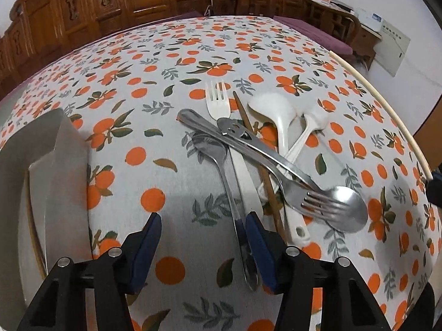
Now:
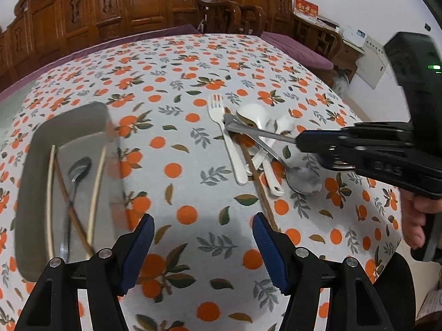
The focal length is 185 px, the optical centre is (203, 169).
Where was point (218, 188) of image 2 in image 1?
[218, 230]
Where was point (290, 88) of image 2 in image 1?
[316, 73]
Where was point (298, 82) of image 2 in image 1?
[323, 66]
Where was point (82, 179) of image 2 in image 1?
hidden
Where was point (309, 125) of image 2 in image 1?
[345, 121]
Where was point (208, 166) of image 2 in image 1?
[204, 193]
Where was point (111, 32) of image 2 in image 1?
[112, 25]
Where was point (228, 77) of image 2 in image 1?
[237, 60]
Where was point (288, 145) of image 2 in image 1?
[322, 154]
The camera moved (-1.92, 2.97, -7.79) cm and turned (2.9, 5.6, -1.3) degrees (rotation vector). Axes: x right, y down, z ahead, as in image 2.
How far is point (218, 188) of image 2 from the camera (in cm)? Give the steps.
Same point in image 1: (218, 230)
Lens distortion: small
With the camera's turn undone = (218, 230) rotated by (-2.9, -5.6, 1.3) degrees = (198, 241)
Shift in y = 241 - 188 = 53 px
Pixels from centre = 241 - 169 = 72 px
Depth = (focal length · move down - pixels from centre · move ahead) / shift = (185 · 2.97 - 72 · (-7.79)) / 53 = (549.45 - (-560.88)) / 53 = 1110.33 / 53 = 20.9 cm
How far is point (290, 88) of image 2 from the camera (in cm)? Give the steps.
Same point in image 1: (316, 73)
Lens distortion: too large to triangulate
Depth ≈ 34.8 cm
